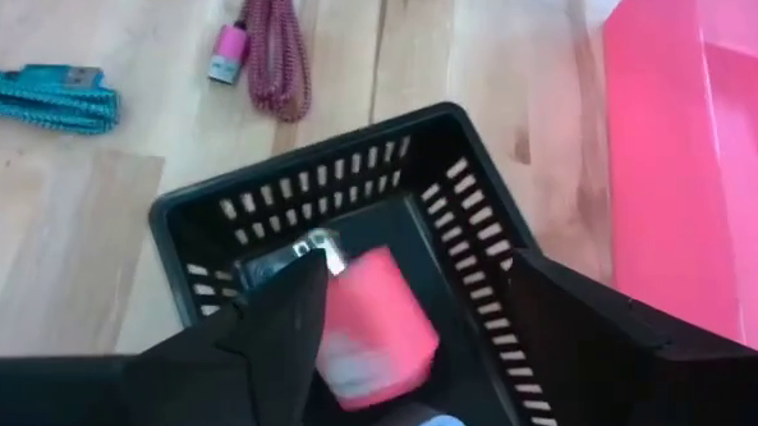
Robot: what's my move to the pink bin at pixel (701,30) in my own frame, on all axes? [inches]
right 5.0 inches, up 2.4 inches, forward 3.9 inches
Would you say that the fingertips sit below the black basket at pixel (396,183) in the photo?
yes
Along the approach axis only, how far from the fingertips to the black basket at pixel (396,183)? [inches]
about 3.1 inches
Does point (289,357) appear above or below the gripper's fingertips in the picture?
below
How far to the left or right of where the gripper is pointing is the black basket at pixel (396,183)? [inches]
left 0.3 inches
